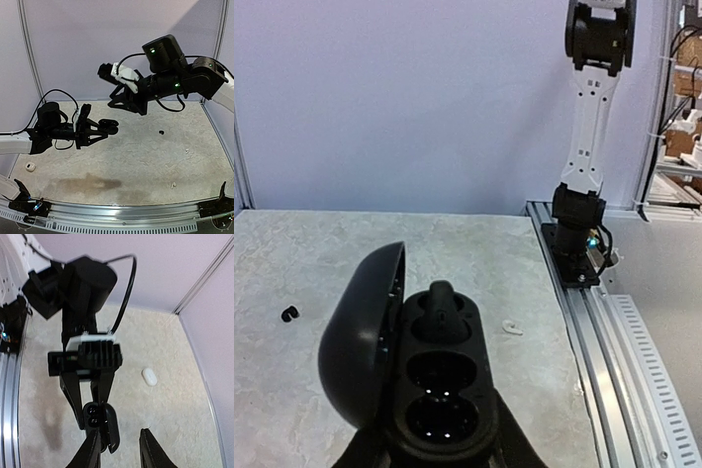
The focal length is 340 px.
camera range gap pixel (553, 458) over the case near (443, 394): 218 millimetres.
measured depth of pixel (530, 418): 330 millimetres.
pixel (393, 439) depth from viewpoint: 58 millimetres.
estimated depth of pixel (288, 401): 318 millimetres.
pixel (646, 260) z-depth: 606 millimetres.
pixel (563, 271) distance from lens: 550 millimetres.
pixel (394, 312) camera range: 80 millimetres.
